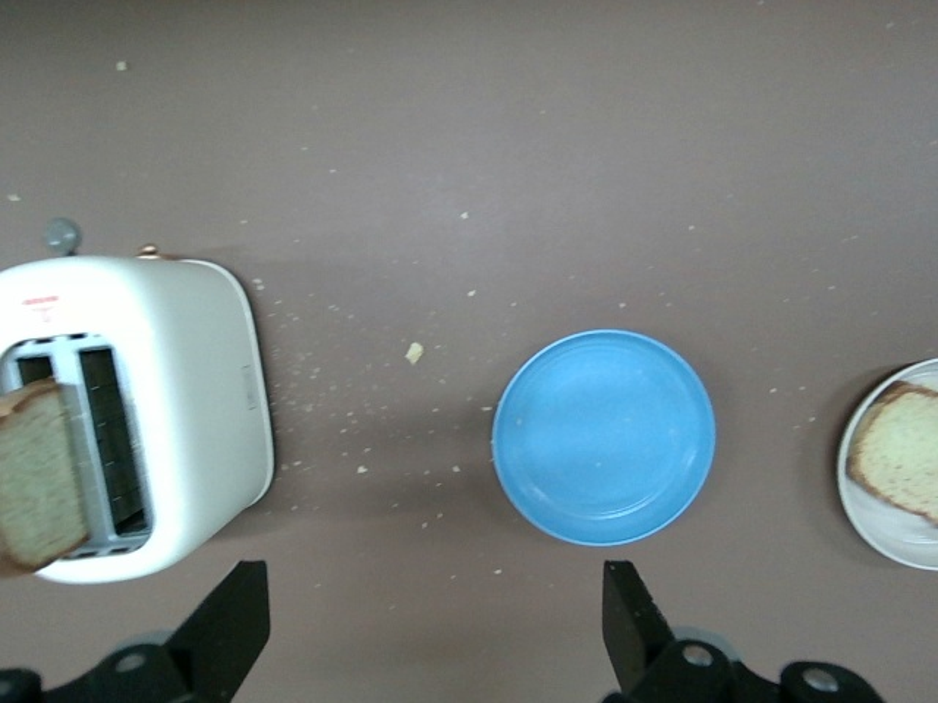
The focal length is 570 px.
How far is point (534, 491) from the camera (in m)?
0.530
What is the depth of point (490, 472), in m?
0.538
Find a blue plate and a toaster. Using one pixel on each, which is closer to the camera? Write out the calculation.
Blue plate: pixel (604, 432), depth ~ 52.7 cm
Toaster: pixel (144, 337), depth ~ 36.6 cm
Compare the depths: 36.6 < 52.7
Answer: toaster
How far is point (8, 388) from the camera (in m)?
0.372
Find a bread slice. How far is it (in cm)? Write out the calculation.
Location: (44, 526)
Opposite edges: (43, 380), (43, 566)
Span in pixels = 566 - 380 = 186 px
True span ~ 11.6 cm
Depth = focal length * true span / span in pixels = 570 * 11.6 / 186 = 35.5 cm
